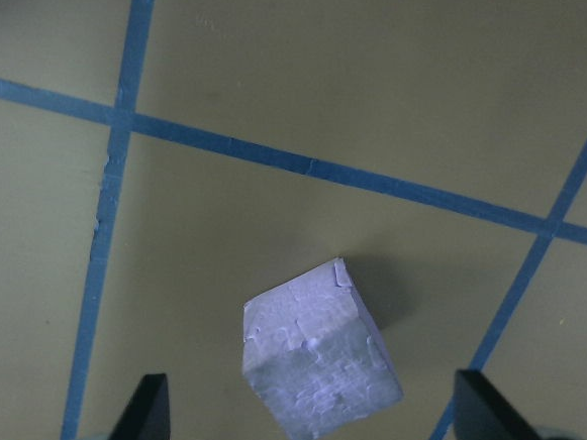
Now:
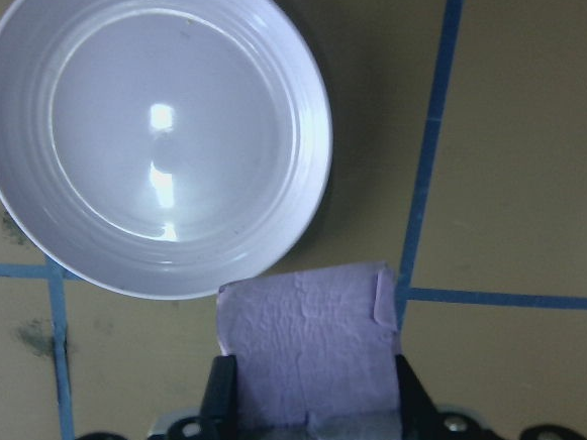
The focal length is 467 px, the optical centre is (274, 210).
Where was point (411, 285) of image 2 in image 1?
[136, 109]
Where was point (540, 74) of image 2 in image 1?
out of view
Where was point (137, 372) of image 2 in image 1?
out of view
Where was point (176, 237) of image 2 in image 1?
out of view
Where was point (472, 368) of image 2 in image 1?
[222, 252]
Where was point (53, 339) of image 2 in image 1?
out of view
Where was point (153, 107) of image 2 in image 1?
out of view
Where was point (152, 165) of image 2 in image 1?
out of view
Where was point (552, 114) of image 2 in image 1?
out of view
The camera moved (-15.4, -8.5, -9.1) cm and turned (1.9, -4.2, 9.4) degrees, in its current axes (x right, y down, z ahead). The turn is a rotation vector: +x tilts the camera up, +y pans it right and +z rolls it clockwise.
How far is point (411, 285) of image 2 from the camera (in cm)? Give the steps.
Same point in image 1: (136, 109)
Lens distortion: small
Without the rotation = (136, 109) rotated by (-1.9, 4.2, -9.4) degrees = (160, 147)
Parallax in x = 160 - 411 = -251 px
Pixels from centre = 160 - 274 = -114 px
Depth = (focal length × move right - pixels from centre × move ahead) / parallax = (467 × (-15.4) - (-114) × (-9.1)) / (-251) = (-7191.8 - 1037.4) / (-251) = -8229.2 / (-251) = 32.8 cm
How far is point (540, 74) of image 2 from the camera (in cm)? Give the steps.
Same point in image 1: out of view, so can't triangulate
Estimated depth ≈ 28.2 cm
